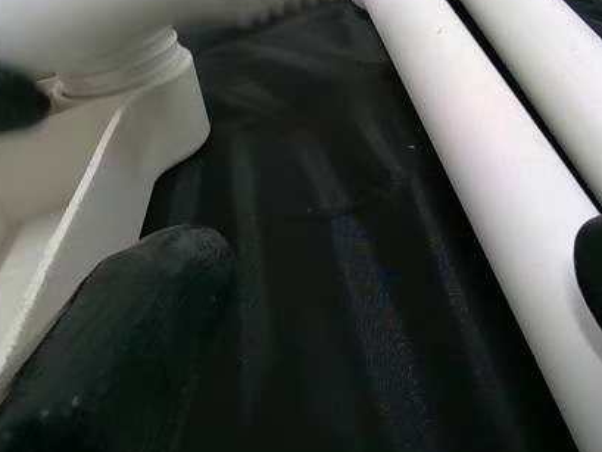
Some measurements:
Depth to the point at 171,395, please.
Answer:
76 millimetres
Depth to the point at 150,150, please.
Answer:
228 millimetres
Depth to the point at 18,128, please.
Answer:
198 millimetres
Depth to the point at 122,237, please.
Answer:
191 millimetres
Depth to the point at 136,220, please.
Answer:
203 millimetres
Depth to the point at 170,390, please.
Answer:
75 millimetres
